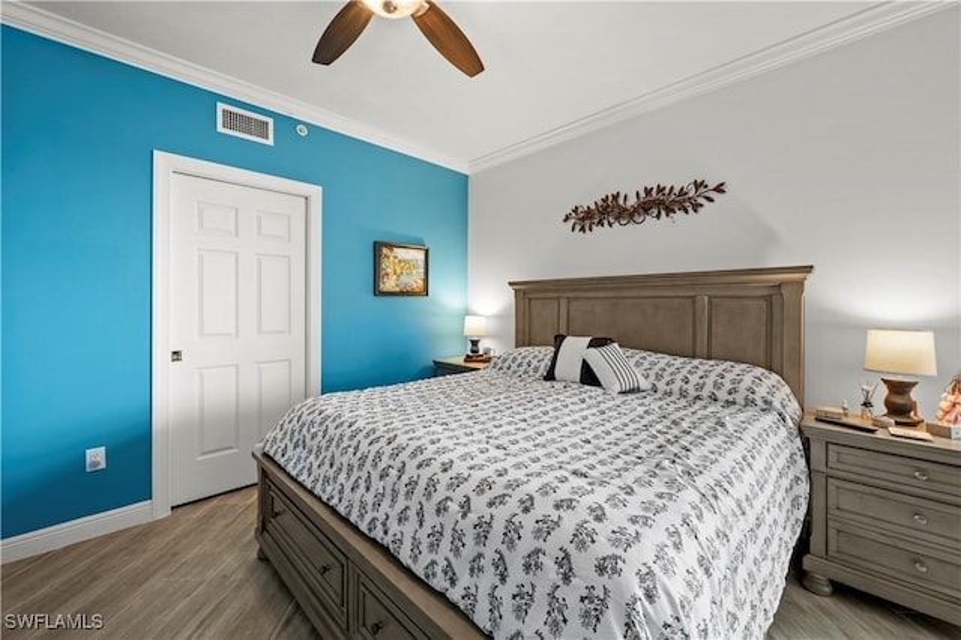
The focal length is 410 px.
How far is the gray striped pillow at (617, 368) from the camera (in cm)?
235.0
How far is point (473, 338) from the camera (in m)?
3.830
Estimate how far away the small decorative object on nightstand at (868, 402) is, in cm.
190.9
